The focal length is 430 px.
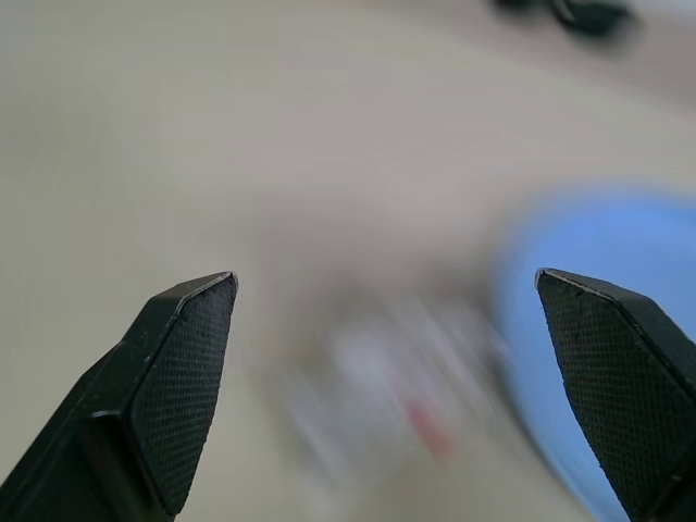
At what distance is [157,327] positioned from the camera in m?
0.068

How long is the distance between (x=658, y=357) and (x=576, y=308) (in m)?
0.023

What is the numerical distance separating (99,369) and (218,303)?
32 mm

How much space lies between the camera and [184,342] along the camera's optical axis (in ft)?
0.238

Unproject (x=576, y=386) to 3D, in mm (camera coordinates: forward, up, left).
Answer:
(85, -25, -46)

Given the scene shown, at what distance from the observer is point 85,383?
6.1 cm

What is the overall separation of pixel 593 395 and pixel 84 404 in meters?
0.084

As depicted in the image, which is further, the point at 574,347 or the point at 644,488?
the point at 574,347

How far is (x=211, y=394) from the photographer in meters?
0.085

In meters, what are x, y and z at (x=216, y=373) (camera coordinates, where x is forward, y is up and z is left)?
(0.089, -0.024, 0.026)

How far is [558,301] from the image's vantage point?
0.093 m

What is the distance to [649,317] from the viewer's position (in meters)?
0.069

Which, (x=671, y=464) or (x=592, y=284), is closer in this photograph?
(x=671, y=464)

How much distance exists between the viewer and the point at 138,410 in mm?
59

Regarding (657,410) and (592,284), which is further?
(592,284)

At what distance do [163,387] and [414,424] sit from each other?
110 millimetres

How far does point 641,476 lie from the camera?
6.6 centimetres

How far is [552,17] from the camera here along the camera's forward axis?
399 mm

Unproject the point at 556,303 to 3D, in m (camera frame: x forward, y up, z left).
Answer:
(0.094, -0.010, -0.047)

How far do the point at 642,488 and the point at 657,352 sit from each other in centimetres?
2.1

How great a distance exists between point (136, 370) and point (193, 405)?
0.017 metres
